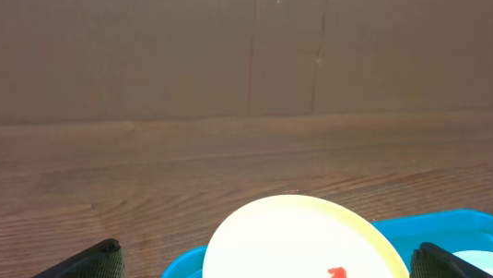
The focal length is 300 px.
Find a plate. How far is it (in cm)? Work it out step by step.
Location: (300, 259)
Opposite edges: (205, 254), (397, 254)
Span in pixels = 397 − 205 = 192 px
Physical span ≈ 18.4 cm
Depth = focal length × physical span ÷ span in pixels = 300 × 18.4 ÷ 192 = 28.8 cm
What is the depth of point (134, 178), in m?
0.42
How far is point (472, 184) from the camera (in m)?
0.47
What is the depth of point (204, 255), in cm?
28.6
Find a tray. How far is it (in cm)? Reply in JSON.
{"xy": [461, 230], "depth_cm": 37.0}
